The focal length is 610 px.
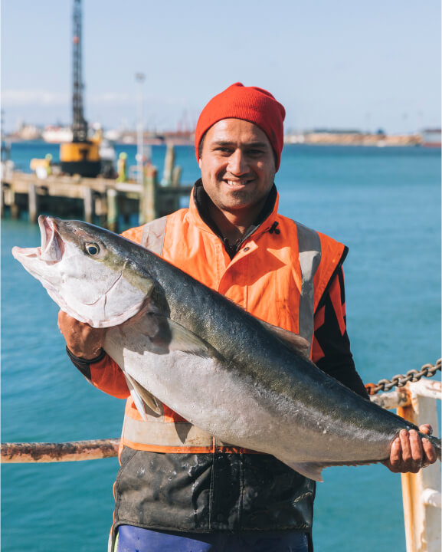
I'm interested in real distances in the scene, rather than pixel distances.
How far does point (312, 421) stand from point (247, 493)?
0.40m

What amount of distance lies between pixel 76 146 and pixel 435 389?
1594 inches

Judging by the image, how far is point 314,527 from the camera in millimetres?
9547

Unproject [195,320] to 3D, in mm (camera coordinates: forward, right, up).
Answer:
(2486, -103, -183)

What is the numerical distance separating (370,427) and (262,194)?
3.68 ft

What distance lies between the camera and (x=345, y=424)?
8.49 ft

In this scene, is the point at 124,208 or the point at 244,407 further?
the point at 124,208

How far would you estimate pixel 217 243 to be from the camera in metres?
2.72

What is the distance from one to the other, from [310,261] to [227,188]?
49 cm

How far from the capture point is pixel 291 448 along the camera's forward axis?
8.34 feet

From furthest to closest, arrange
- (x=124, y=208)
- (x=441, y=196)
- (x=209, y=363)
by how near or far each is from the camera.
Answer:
(x=441, y=196) → (x=124, y=208) → (x=209, y=363)

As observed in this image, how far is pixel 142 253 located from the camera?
2.56m

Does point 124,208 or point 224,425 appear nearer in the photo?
point 224,425

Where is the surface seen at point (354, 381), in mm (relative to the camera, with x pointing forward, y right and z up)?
(2816, 617, -488)

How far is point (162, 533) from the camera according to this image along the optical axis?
250cm

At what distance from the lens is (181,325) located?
2471 millimetres

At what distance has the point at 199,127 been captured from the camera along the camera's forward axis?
111 inches

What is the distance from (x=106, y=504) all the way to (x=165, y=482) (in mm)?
8278

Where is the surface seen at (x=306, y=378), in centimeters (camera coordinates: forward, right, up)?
(257, 36, -43)

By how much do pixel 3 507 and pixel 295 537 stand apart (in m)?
8.63

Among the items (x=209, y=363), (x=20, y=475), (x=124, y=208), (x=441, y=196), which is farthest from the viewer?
(x=441, y=196)

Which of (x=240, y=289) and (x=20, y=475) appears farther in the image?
(x=20, y=475)

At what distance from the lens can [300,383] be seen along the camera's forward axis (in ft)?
8.38
